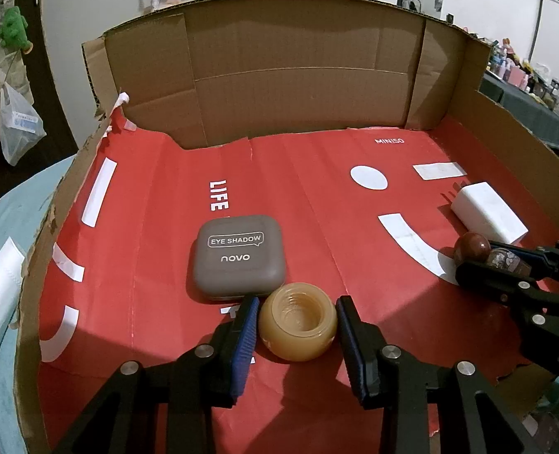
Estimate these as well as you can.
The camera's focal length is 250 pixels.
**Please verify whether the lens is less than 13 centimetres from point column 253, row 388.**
Yes

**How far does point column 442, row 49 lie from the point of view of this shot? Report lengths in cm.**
Approximately 17.5 centimetres.

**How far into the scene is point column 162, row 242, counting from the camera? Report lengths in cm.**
The depth is 14.8 centimetres.

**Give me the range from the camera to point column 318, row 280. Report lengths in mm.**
Estimated at 137 millimetres.

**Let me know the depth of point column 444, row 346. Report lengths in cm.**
That's 10.6 centimetres.

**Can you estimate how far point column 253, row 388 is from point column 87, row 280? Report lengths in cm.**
Best guess: 10.2 centimetres.

